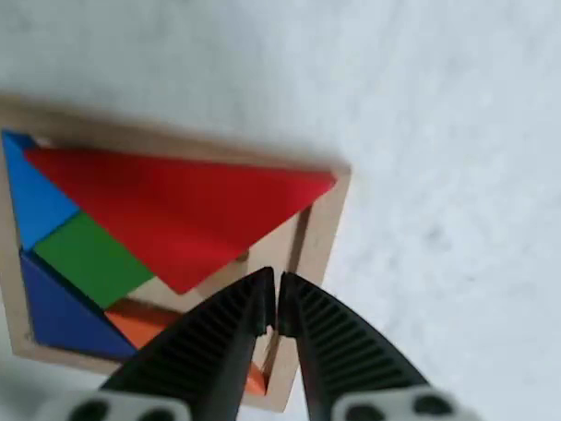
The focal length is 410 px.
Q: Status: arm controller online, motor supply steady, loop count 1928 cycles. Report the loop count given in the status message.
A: 1928 cycles
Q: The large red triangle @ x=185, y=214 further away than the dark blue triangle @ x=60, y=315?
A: Nope.
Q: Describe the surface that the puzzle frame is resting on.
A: A whitish, faintly mottled surface
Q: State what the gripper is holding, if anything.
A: Nothing visible
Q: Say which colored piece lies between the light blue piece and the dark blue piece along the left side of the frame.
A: The green piece lies between them.
